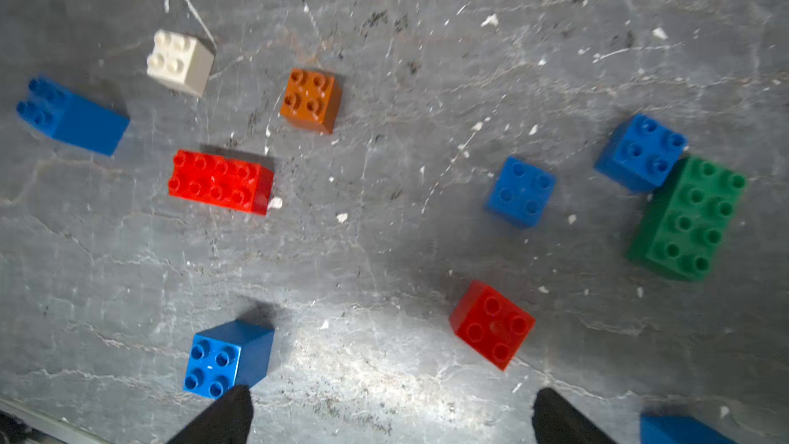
Q1. Using screen coordinates where y increases downward, is the dy needed to move a cursor from the red square brick at <492, 324> to the long red brick at <220, 181> negative or positive?
A1. negative

Q2. Turn the picture upside down. Is the red square brick at <492, 324> now to the right or left of the long green brick at <689, 219>?
A2. right

Q3. If you reflected this image in a mirror held along its side edge, would the reflection show the red square brick at <492, 324> to the right or left of the long green brick at <689, 219>?
A3. right

Q4. In a 1x2 grid whose cells are indexed by increasing x, which cell contains the long red brick at <220, 181>, column 1 or column 0?
A4. column 0

Q5. If the photo is cropped starting at the upper edge, would the long green brick at <689, 219> be removed before the red square brick at <492, 324>?
A5. yes

